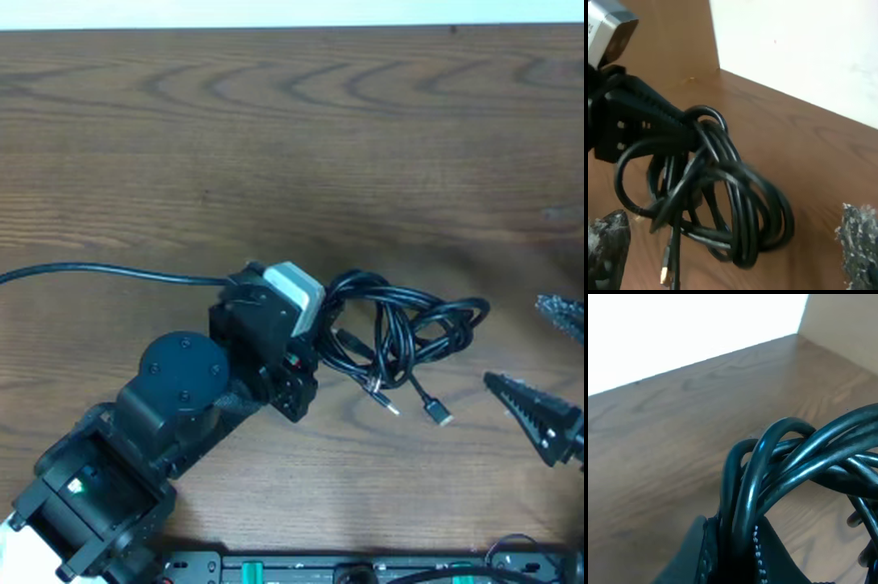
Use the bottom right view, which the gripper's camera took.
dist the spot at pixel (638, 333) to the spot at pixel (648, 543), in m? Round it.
0.44 m.
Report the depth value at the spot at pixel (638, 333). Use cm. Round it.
58 cm.
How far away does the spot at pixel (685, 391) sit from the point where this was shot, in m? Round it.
0.64 m.
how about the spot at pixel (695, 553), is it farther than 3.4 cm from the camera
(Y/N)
Y.
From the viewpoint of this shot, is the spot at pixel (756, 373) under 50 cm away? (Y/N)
N.
